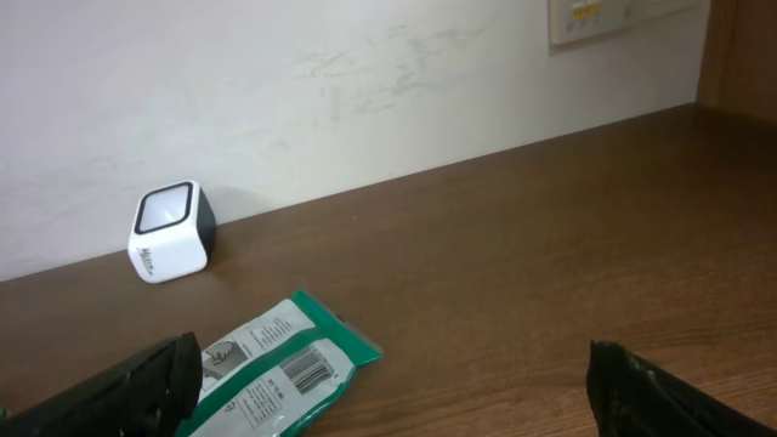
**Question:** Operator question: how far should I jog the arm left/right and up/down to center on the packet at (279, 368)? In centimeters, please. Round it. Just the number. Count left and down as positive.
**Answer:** [+8, +17]

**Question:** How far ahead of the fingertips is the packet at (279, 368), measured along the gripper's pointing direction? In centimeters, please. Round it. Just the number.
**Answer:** 16

